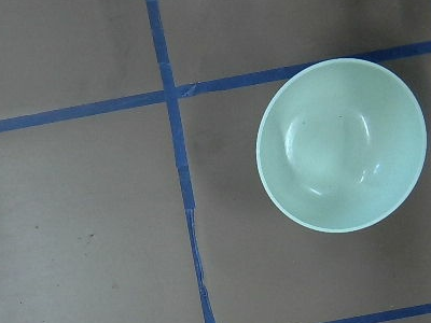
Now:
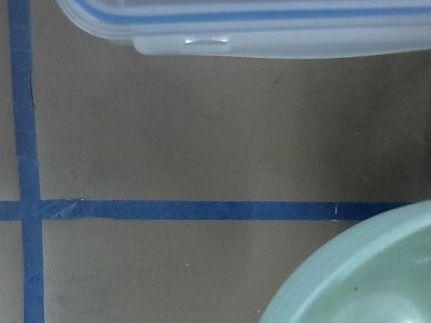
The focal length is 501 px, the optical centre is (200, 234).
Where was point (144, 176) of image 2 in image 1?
[232, 60]
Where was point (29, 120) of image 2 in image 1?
[162, 40]
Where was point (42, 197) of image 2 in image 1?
[176, 85]
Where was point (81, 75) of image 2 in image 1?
[187, 8]
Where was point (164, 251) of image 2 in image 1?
[251, 105]
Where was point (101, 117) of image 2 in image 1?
[202, 30]
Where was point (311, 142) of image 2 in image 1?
[329, 20]
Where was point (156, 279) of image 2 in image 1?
[249, 124]
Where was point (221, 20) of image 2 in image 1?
out of view
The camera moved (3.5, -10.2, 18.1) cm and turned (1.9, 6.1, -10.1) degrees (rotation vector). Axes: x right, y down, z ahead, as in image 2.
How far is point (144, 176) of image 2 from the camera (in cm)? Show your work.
Same point in image 1: (232, 60)
Lens distortion: small
Without the rotation = (232, 60) rotated by (-1.9, -6.1, 10.1) degrees = (207, 83)
Disparity in y = 83 - 176 = -93 px
Pixels from centre = 83 - 234 = -151 px
Depth = (focal length * move down - pixels from centre * move ahead) / disparity = (501 * (-10.2) - (-151) * 18.1) / (-93) = (-5110.2 - (-2733.1)) / (-93) = -2377.1 / (-93) = 25.6 cm
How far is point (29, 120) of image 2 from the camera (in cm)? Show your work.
Same point in image 1: (162, 40)
Lens distortion: small
Without the rotation = (162, 40) rotated by (-1.9, -6.1, 10.1) degrees = (142, 49)
Disparity in x = 142 - 29 = 113 px
Pixels from centre = 142 - 200 = -58 px
Depth = (focal length * move right - pixels from centre * move ahead) / disparity = (501 * 3.5 - (-58) * 18.1) / 113 = (1753.5 - (-1049.8)) / 113 = 2803.3 / 113 = 24.8 cm
